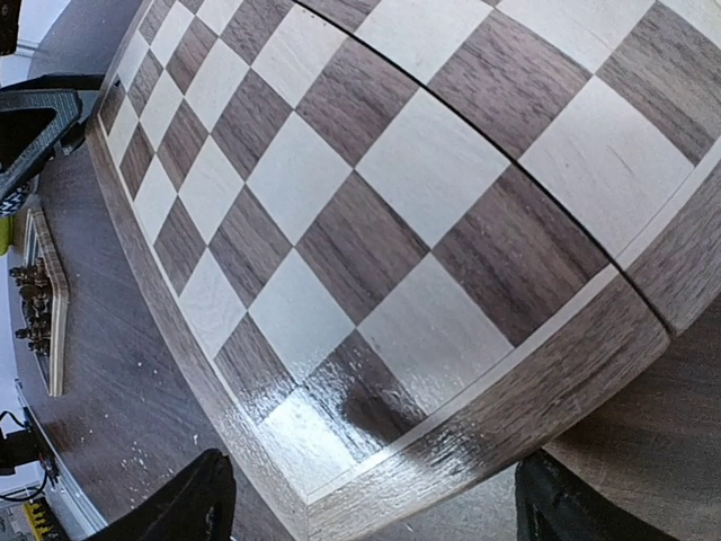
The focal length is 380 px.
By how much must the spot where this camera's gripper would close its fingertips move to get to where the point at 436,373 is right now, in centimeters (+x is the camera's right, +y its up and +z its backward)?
(1.6, 2.8, -0.1)

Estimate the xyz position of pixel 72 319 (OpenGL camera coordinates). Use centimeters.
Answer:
(-27.9, -4.9, -28.7)

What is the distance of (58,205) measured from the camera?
304 millimetres

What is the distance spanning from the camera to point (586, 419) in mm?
95

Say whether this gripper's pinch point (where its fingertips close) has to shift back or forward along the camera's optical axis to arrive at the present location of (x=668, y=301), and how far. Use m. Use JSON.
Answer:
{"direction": "back", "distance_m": 0.025}

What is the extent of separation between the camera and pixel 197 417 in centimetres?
18.5

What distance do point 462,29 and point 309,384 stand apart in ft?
0.361

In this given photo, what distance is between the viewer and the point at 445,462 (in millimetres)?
94

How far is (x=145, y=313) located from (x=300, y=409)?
14.5cm

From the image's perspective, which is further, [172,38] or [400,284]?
[172,38]

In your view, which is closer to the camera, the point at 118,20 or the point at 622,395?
the point at 622,395

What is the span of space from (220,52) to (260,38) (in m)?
0.024

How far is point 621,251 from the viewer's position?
0.235ft

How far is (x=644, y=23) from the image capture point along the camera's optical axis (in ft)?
0.199

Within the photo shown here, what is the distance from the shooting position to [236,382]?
5.16 inches

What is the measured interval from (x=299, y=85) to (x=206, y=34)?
67 millimetres

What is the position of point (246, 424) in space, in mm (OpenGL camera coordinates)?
(-45, -59, -131)

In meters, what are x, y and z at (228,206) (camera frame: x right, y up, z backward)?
(-0.049, 0.022, -0.129)

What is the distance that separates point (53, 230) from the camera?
314 millimetres

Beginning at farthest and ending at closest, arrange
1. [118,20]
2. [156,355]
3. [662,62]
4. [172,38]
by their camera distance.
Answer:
[118,20]
[156,355]
[172,38]
[662,62]

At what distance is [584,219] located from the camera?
0.075 metres

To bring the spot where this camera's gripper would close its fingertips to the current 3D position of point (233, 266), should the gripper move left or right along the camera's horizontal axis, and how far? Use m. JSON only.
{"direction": "left", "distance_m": 0.048}

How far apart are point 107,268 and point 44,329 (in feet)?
0.682

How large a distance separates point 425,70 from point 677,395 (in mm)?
115

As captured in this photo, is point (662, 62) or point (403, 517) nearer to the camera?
point (662, 62)

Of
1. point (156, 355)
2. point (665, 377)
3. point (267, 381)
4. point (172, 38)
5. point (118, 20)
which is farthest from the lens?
point (118, 20)

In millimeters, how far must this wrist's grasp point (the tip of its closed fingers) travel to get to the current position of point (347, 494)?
28
